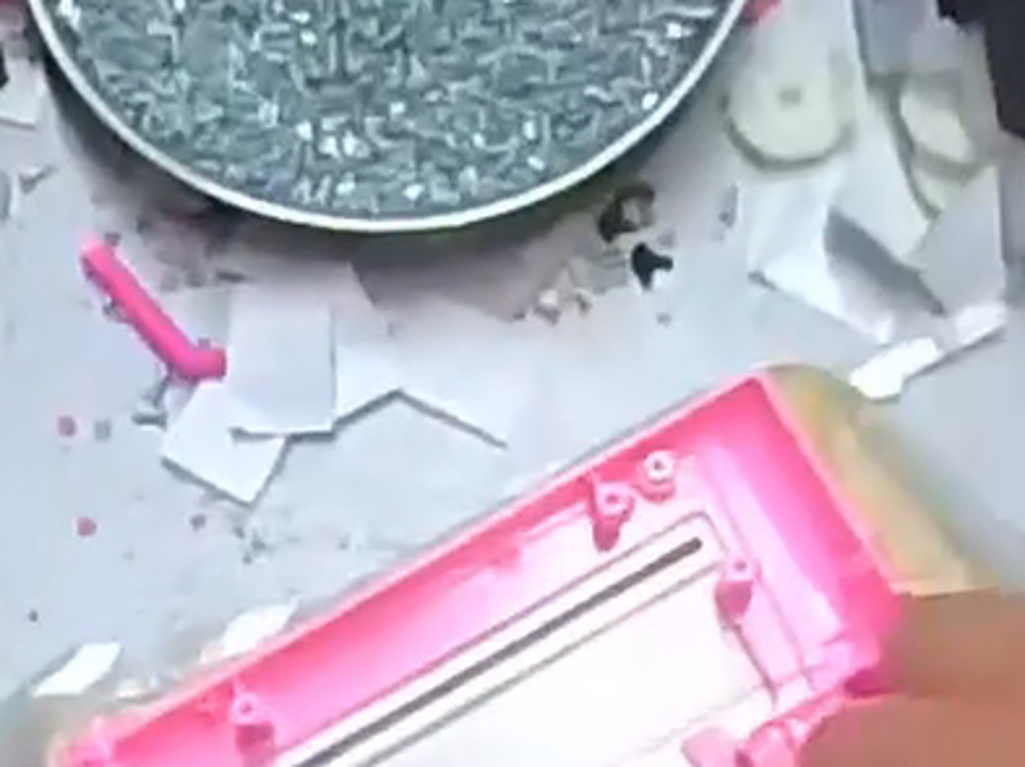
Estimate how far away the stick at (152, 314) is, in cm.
35.3
